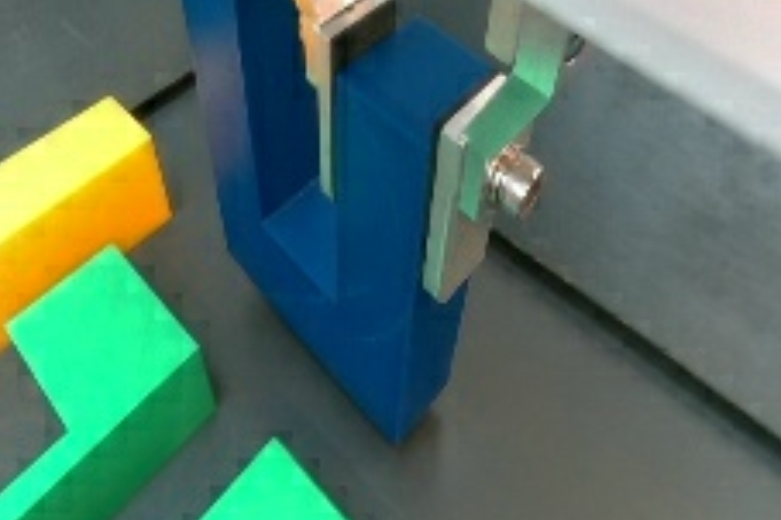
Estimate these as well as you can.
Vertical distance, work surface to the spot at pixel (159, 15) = 29 mm.
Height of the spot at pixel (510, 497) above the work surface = 0 mm.
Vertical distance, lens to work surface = 179 mm.
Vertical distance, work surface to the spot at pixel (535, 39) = 126 mm.
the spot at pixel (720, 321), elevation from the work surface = 22 mm.
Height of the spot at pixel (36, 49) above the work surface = 38 mm.
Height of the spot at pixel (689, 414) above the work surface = 0 mm.
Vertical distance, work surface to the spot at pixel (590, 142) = 40 mm.
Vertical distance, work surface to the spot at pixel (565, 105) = 45 mm.
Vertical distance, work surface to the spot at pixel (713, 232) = 37 mm.
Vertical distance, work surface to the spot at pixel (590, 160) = 37 mm.
